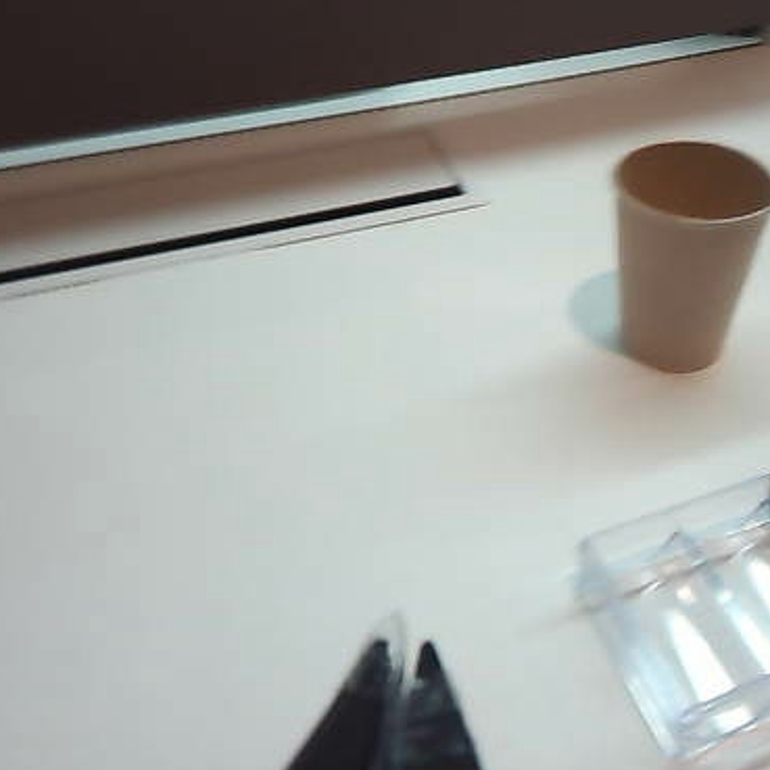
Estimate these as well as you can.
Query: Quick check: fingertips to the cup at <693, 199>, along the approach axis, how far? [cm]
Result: 36.6 centimeters more.
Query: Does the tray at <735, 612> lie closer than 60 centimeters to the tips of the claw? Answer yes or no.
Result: Yes.
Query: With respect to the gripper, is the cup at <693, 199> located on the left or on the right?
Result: Should be right.
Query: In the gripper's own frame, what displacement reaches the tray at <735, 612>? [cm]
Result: The gripper should go 9.7 centimeters to the right, 18.9 centimeters down and 18.6 centimeters forward.
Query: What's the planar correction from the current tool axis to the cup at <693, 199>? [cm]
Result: The sideways and vertical offset from the gripper's axis to the cup at <693, 199> is 10.5 centimeters to the right and 10.2 centimeters down.
